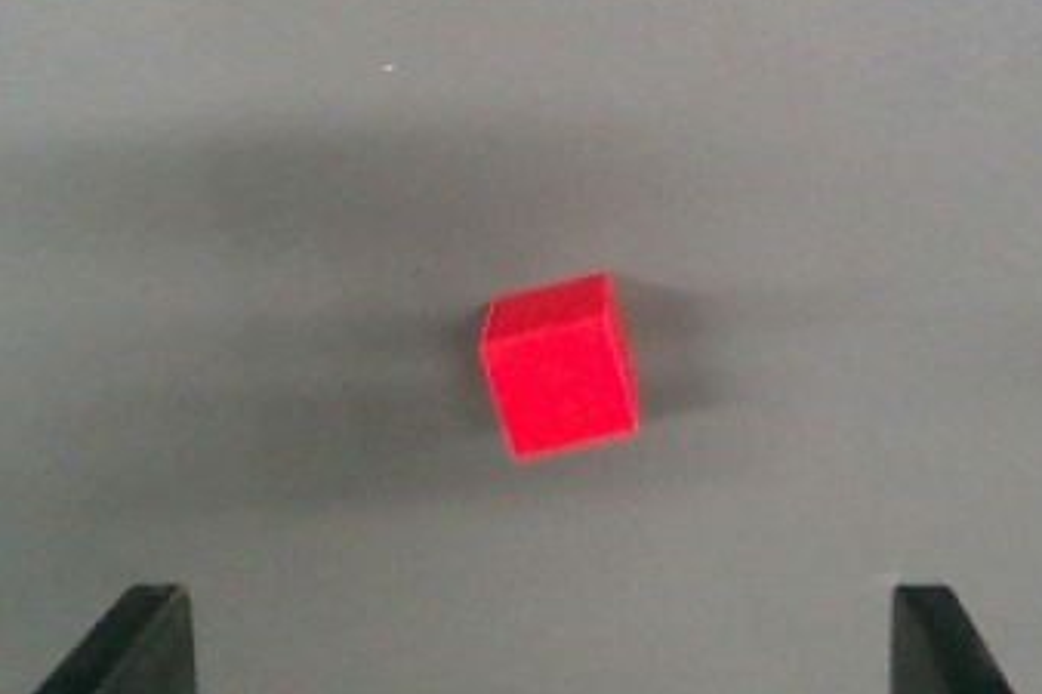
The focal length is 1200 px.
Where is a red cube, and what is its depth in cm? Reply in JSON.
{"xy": [553, 365], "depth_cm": 30.2}
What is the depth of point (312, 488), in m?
0.360
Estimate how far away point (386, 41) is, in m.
0.325
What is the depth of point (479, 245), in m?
0.340
